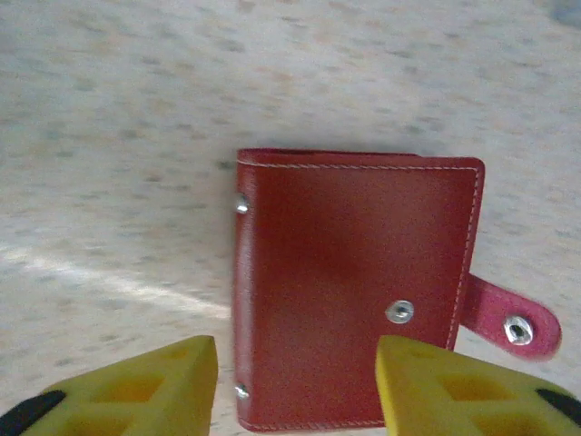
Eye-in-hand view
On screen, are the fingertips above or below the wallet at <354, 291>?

below

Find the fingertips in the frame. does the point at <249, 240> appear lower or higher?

higher

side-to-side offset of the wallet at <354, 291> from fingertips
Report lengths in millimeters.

right 19

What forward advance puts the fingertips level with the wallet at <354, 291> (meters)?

0.028

